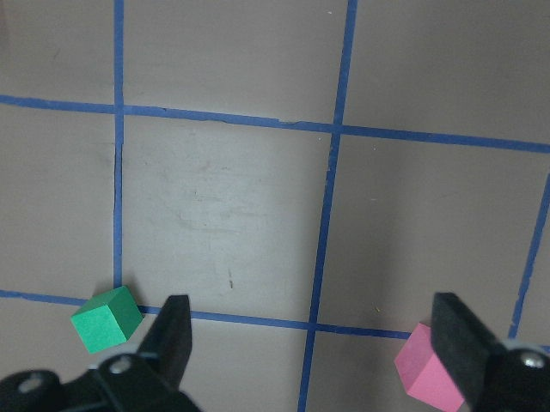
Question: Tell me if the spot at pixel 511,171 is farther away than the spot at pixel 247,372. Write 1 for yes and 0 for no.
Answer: 0

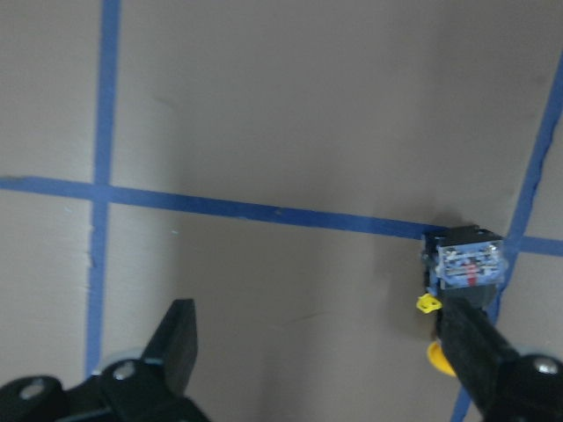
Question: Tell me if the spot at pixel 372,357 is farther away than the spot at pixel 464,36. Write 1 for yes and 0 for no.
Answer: 1

